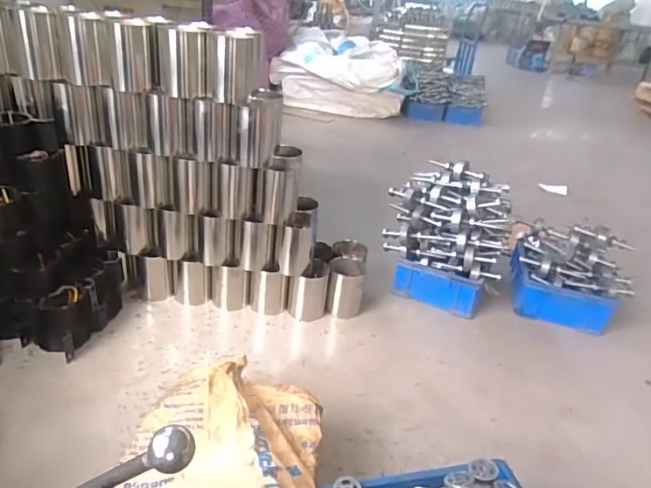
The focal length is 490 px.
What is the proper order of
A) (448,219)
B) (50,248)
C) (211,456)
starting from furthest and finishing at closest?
(448,219), (50,248), (211,456)

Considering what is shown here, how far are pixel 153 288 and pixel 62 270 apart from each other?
303mm

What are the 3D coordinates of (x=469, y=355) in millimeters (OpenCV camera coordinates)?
(433, 335, 1479)

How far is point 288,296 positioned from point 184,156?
513mm

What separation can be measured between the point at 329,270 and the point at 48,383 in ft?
2.62

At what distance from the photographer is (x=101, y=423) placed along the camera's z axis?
1095mm

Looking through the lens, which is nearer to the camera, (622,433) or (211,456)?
(211,456)

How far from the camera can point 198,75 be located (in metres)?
1.25

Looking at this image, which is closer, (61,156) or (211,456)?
(211,456)

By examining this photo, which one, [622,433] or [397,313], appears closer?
[622,433]

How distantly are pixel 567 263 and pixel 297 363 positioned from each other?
0.98 metres

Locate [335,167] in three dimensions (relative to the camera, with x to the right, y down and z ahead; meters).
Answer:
(0.059, -0.446, 2.869)

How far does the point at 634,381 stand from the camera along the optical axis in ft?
4.80

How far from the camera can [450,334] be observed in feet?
5.11

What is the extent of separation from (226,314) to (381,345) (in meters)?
0.48

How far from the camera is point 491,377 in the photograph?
1403 mm

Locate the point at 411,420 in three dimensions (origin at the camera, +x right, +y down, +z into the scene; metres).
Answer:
(0.210, 0.430, 1.201)

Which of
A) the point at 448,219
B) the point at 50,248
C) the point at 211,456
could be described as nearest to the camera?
the point at 211,456

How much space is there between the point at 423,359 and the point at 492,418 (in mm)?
244

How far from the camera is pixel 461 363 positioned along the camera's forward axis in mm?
1432

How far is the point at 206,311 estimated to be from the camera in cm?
150.8

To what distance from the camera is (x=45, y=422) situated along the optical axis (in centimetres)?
108.2

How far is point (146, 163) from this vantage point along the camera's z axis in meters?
1.34
